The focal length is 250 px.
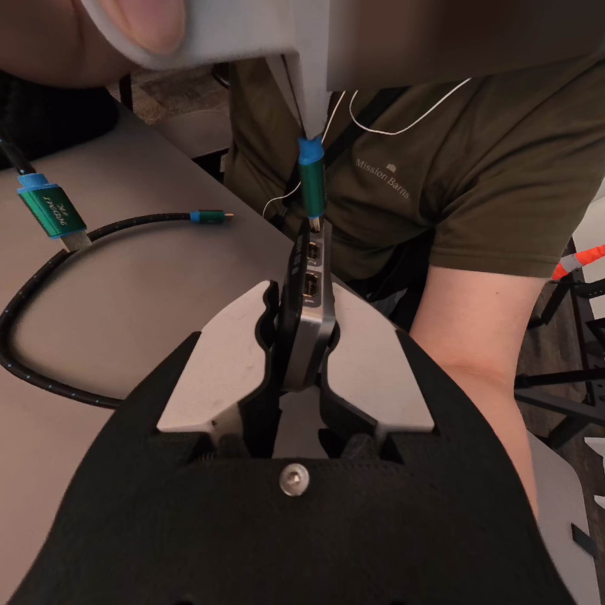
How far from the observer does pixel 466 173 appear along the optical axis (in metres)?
0.24

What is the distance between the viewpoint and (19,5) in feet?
0.57

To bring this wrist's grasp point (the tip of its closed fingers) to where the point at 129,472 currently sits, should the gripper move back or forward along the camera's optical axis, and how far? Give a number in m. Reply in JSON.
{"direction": "back", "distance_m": 0.089}

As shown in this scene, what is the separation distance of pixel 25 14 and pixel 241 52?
9.83 inches

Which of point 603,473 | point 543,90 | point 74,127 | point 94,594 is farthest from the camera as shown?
point 603,473

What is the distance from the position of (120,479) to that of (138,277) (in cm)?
20.4

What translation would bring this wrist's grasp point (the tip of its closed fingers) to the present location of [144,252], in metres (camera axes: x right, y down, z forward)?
(-0.143, -0.036, 0.086)

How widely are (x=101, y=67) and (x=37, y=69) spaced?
0.168ft

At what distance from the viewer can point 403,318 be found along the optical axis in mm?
493

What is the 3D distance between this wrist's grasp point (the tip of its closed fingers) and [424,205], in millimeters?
228

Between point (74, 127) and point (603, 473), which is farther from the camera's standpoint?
point (603, 473)

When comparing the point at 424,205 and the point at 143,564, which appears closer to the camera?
the point at 143,564

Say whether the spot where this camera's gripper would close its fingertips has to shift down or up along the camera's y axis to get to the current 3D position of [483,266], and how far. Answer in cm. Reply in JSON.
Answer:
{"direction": "up", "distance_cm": 2.3}

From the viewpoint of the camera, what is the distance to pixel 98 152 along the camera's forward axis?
0.25 m

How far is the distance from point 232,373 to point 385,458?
48 mm

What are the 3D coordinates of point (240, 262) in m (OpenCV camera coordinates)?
(-0.066, -0.043, 0.269)

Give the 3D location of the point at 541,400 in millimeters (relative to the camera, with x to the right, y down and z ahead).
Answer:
(991, 404, 1052)

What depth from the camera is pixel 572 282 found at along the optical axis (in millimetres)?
1444

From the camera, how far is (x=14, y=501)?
0.472 ft

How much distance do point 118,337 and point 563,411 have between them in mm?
1536

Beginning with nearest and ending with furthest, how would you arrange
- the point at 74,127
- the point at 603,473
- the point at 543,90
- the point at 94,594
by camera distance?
the point at 94,594 → the point at 543,90 → the point at 74,127 → the point at 603,473

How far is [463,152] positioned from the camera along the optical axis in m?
0.24

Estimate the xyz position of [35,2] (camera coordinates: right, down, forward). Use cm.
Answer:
(-18.8, -21.1, 17.9)

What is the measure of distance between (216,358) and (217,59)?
0.08 metres

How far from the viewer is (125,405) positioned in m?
0.07

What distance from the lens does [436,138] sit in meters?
0.24

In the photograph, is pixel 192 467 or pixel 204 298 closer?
pixel 192 467
